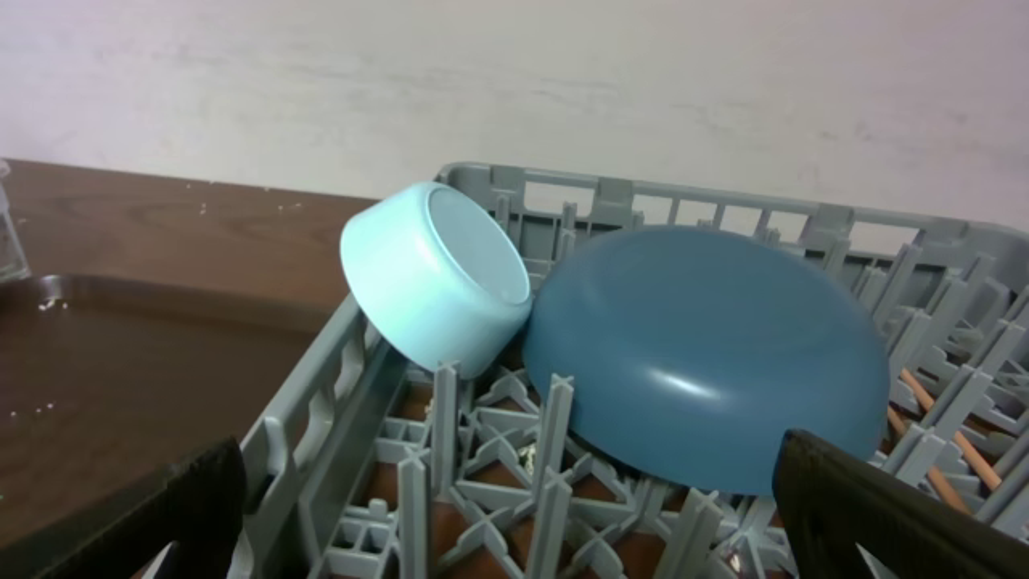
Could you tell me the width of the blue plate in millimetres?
176

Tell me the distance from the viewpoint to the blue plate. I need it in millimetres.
242

